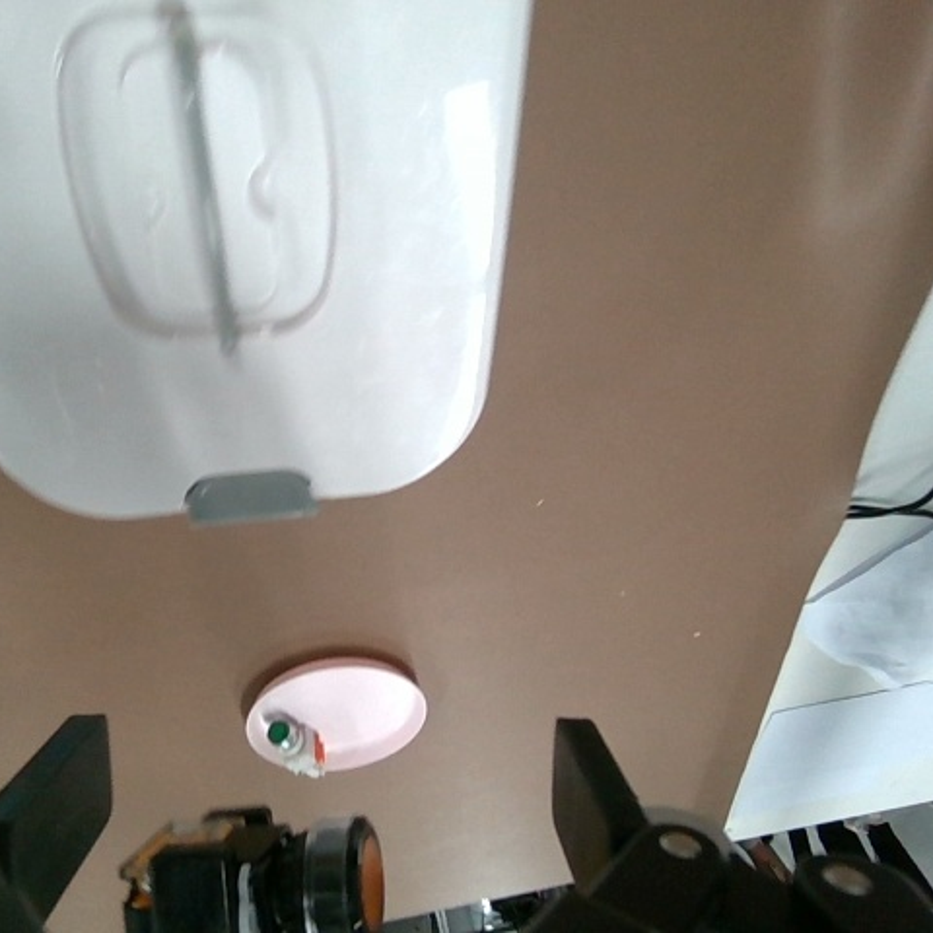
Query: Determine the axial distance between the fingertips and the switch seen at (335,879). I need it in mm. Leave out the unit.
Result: 103
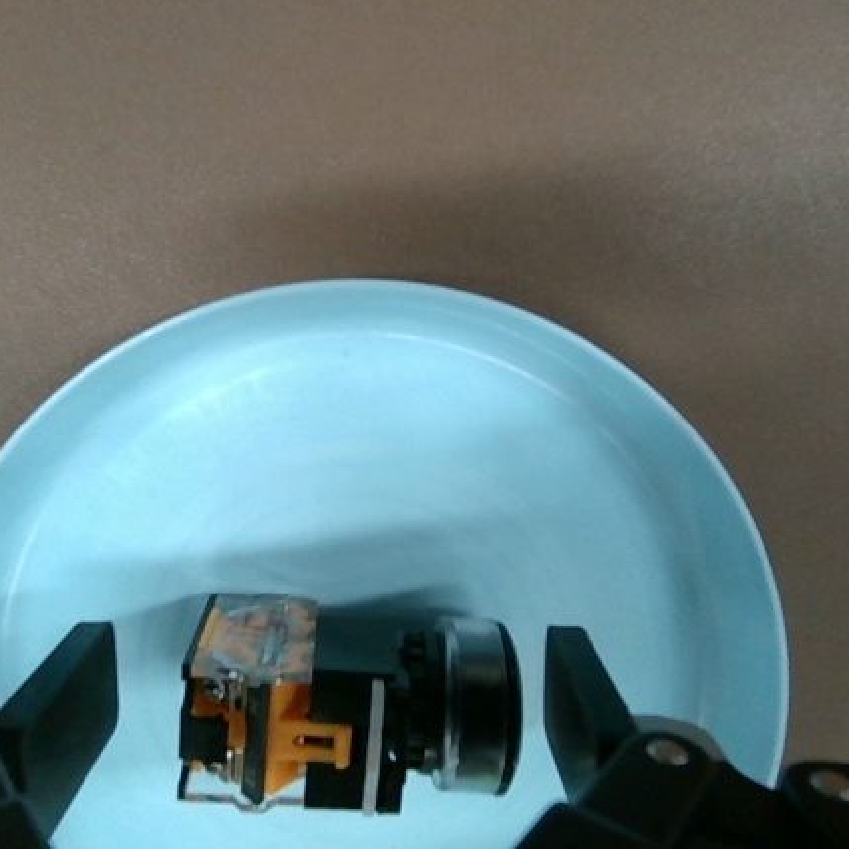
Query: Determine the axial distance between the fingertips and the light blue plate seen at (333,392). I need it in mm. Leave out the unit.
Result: 8
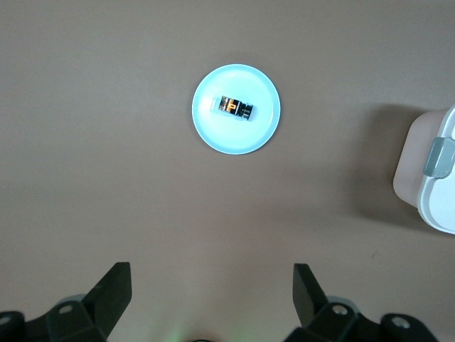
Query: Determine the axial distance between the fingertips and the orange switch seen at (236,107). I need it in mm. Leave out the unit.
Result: 412
